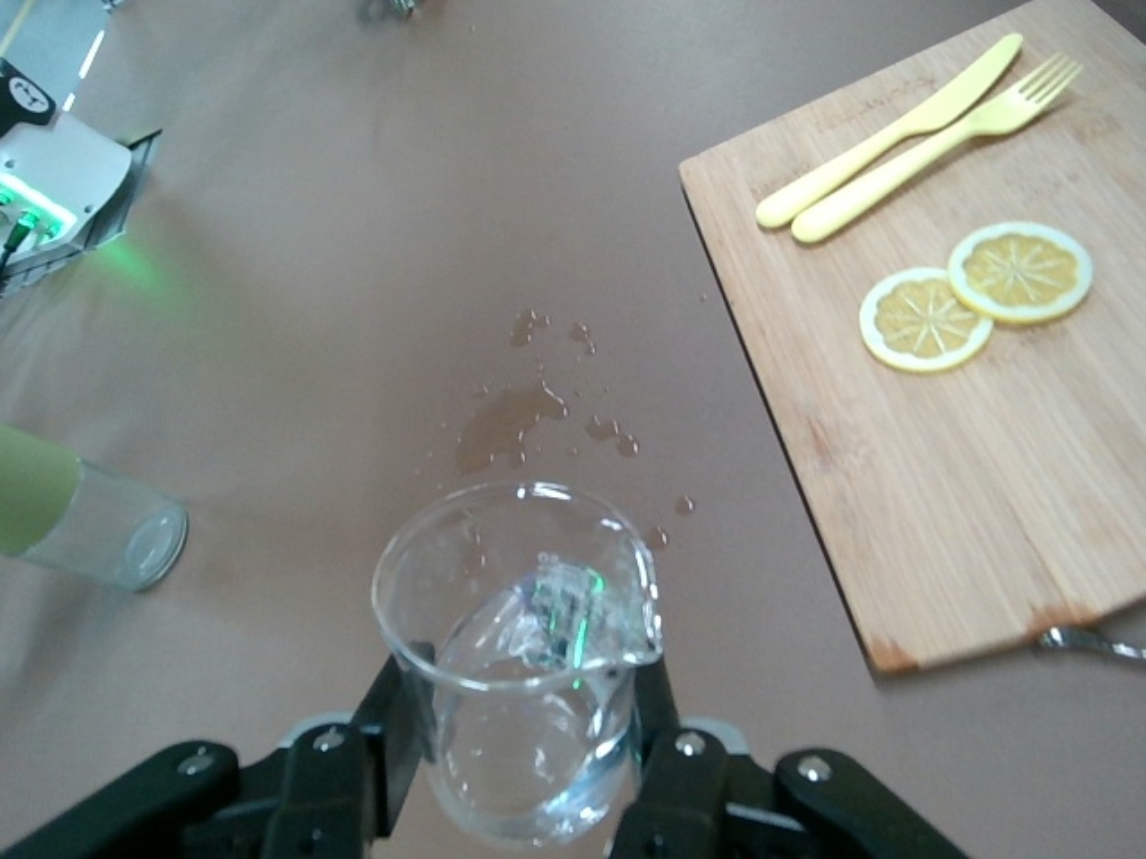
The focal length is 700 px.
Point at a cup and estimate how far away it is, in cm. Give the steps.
Pixel: (74, 518)
Endpoints: (59, 568), (99, 467)
Apparent size = √((99 − 59)² + (568 − 467)²) = 109 px
Real size ≈ 6.9 cm
Distance from the camera = focal length × real size / apparent size = 700 × 6.9 / 109 = 44.3 cm
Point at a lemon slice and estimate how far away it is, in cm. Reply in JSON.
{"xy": [1021, 272], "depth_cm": 31.7}
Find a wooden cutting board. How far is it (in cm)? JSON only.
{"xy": [976, 491], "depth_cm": 28.7}
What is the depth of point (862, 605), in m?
0.28
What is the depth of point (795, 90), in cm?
46.0
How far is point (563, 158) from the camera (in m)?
0.53
